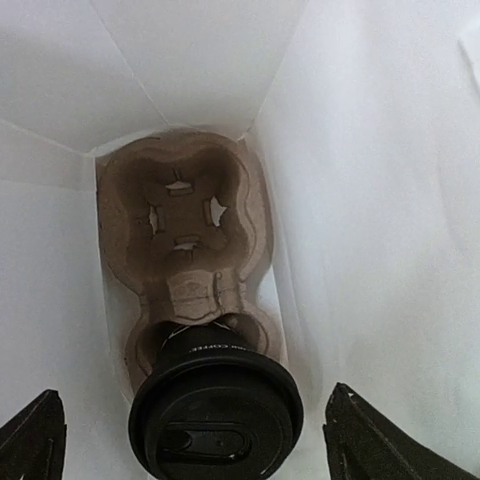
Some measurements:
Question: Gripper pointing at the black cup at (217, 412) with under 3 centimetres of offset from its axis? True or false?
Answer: false

